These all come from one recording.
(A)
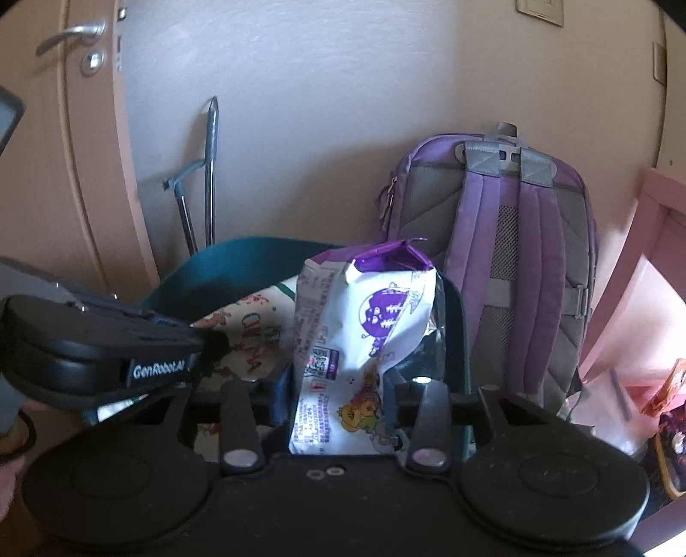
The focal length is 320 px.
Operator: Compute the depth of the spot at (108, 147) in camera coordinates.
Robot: Approx. 42.0 cm.
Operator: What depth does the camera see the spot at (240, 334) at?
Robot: Approx. 19.2 cm.
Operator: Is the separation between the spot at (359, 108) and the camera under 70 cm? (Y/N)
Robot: Y.
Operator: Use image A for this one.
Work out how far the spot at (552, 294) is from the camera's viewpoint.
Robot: Approx. 33.6 cm.
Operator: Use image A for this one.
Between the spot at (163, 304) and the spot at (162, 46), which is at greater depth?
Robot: The spot at (162, 46).
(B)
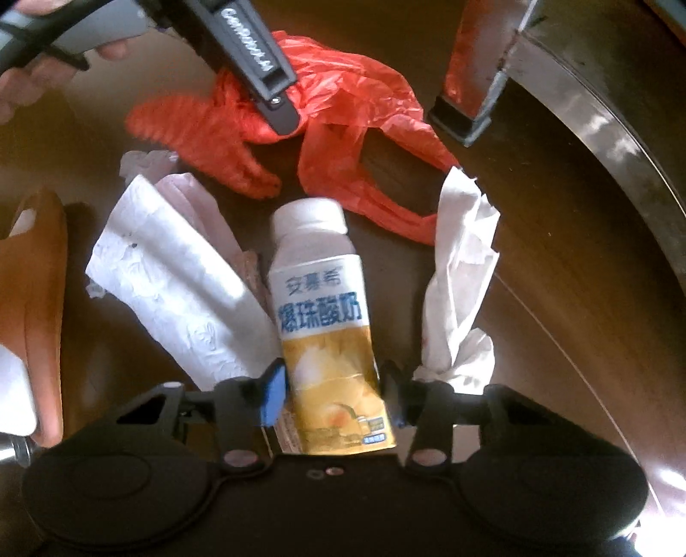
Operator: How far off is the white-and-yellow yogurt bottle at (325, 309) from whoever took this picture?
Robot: Approx. 13.1 cm.
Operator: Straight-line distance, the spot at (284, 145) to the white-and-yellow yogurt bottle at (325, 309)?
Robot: Approx. 14.2 cm.
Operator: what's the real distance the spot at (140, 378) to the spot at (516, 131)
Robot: Approx. 35.3 cm.
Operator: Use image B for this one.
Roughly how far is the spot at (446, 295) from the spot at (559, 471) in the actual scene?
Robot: Approx. 11.8 cm.
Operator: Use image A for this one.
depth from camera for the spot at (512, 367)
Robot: Approx. 37.4 cm.
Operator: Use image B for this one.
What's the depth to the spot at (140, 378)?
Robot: Approx. 20.6 cm.
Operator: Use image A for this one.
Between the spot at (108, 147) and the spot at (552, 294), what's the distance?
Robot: Approx. 73.1 cm.
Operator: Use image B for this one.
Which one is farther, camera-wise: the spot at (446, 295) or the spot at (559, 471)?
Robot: The spot at (446, 295).
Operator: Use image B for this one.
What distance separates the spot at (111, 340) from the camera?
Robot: Approx. 20.9 cm.
